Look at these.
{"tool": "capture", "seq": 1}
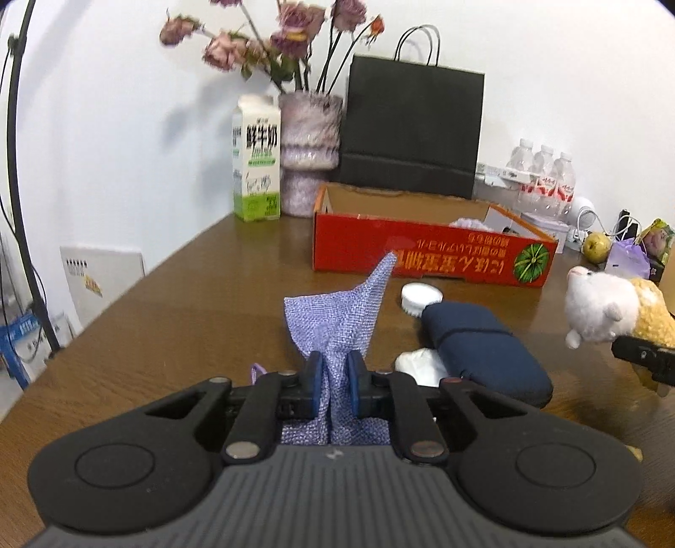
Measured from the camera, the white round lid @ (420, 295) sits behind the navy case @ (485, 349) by 10.5 centimetres.
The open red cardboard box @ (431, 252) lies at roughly 35.5 centimetres from the camera.
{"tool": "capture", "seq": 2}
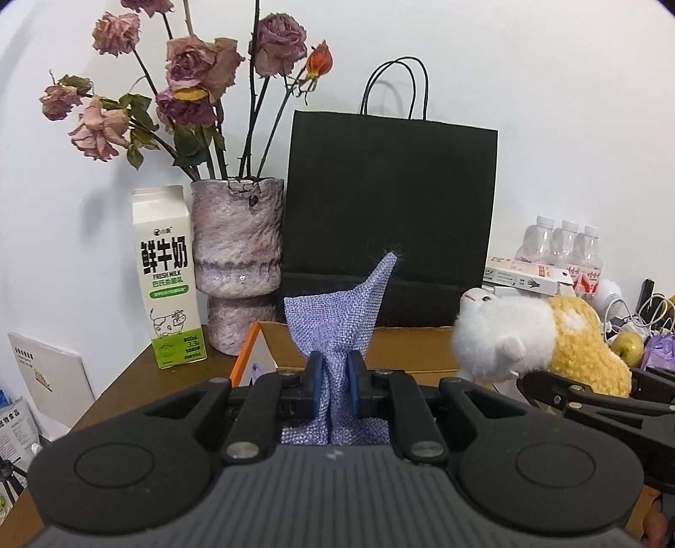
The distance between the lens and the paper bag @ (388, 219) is 36.1 centimetres.
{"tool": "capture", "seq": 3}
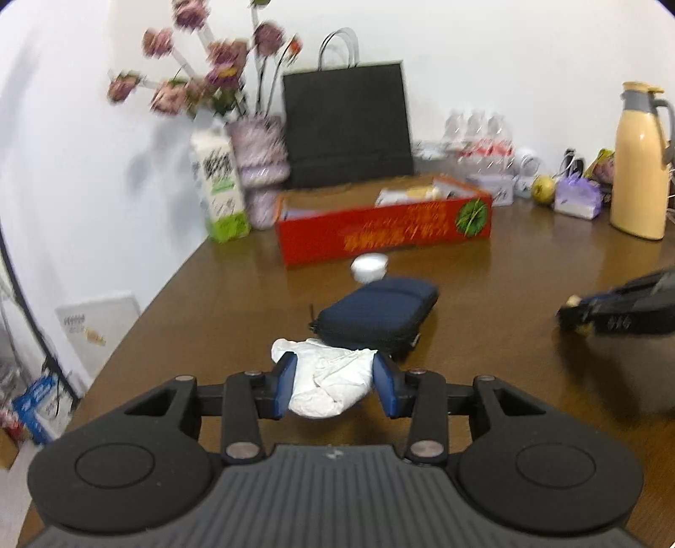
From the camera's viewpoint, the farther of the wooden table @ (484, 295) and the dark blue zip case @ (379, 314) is the wooden table.
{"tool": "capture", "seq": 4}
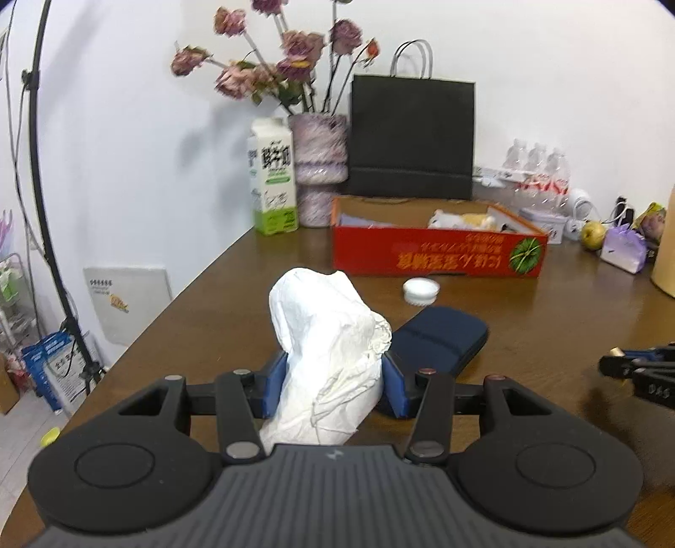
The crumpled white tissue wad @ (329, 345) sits 13.6 centimetres from the camera.
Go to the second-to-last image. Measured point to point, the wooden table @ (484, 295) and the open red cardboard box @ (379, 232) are 17.5 centimetres apart.
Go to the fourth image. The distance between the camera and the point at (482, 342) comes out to 24.8 centimetres.
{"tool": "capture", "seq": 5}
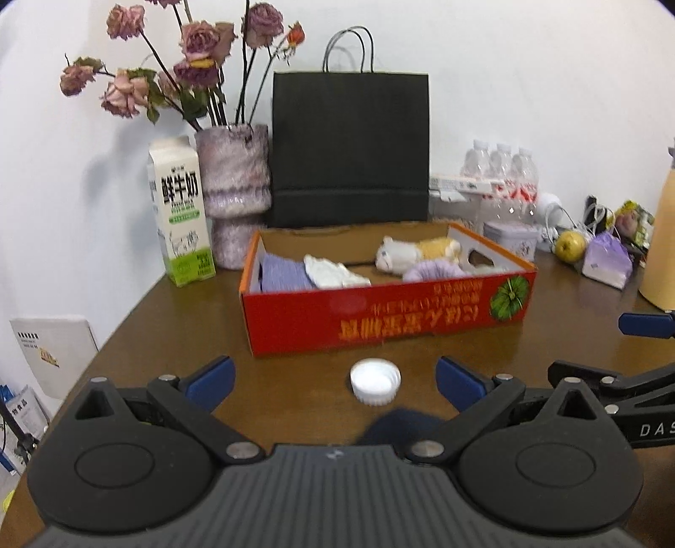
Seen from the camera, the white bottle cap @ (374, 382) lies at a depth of 24.1 centimetres.
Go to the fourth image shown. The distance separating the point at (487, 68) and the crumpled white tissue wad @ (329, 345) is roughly 77.5 centimetres.
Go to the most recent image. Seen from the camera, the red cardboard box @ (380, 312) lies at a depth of 29.4 centimetres.
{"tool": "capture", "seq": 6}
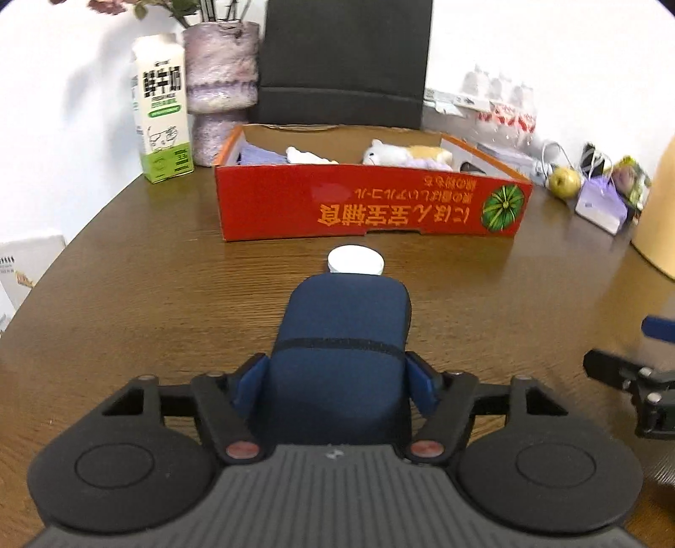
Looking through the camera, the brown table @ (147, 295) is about 20.8 centimetres away.
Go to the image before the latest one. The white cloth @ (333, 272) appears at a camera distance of 37.6 centimetres.
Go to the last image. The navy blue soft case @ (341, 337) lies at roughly 13.4 centimetres from the camera.
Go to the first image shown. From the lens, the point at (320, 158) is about 54.1 centimetres away.
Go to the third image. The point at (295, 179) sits 62.3 centimetres from the camera.
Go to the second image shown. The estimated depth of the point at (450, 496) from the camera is 4.4 centimetres.
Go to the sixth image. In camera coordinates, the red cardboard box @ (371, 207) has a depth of 27.3 centimetres.
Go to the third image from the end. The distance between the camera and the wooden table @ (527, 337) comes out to 28.5 centimetres.
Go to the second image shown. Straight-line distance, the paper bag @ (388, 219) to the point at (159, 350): 33.5 centimetres.
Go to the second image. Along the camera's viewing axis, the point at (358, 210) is 36.1 centimetres out.
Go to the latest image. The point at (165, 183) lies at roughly 40.0 centimetres from the camera.
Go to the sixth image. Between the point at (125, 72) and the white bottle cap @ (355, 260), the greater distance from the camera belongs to the point at (125, 72).
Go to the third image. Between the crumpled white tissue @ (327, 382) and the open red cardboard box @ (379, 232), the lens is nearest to the crumpled white tissue.
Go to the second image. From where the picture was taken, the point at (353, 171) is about 34.9 centimetres away.
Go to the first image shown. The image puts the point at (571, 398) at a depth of 18.9 centimetres.
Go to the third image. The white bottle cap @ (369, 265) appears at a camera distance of 37.2 centimetres.
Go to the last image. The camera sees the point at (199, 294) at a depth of 21.5 centimetres.
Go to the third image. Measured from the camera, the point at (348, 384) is 13.1 centimetres away.
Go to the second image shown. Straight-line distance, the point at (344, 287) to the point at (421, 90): 32.4 centimetres.
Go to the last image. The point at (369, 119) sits 44.0 centimetres from the camera.
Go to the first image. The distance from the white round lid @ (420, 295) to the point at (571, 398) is 17.5 centimetres.
